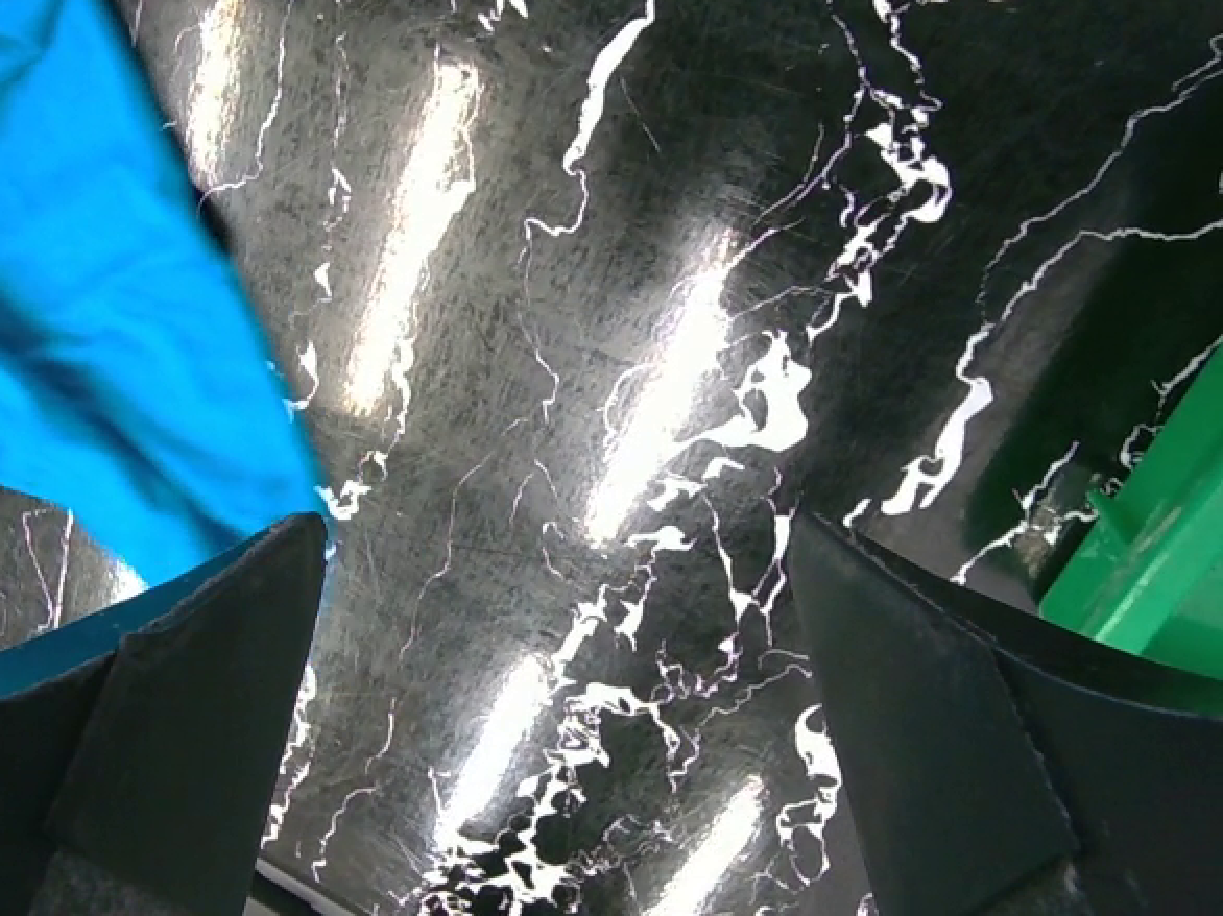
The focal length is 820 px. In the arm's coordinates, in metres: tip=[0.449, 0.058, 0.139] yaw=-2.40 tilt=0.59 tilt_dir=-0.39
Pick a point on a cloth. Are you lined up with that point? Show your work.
Cloth: pixel (80, 353)
Spot straight below the gripper: (667, 352)
Error right in the image ≈ -0.235 m
Error up in the image ≈ -0.012 m
Image right, in the arm's axes = (cos(yaw), sin(yaw)) = (cos(-2.40), sin(-2.40)) = (-0.737, -0.675)
Image up, in the arm's axes = (-sin(yaw), cos(yaw)) = (0.675, -0.737)
Move = error right · image right + error up · image up = -0.235 · (-0.737, -0.675) + (-0.012) · (0.675, -0.737) = (0.165, 0.167) m
Target = tip + move = (0.449, 0.058) + (0.165, 0.167) = (0.614, 0.225) m
Length of the move = √(0.165² + 0.167²) = 0.235 m
Lined up (within 0.02 m)? 0.235 ≥ 0.02, so no
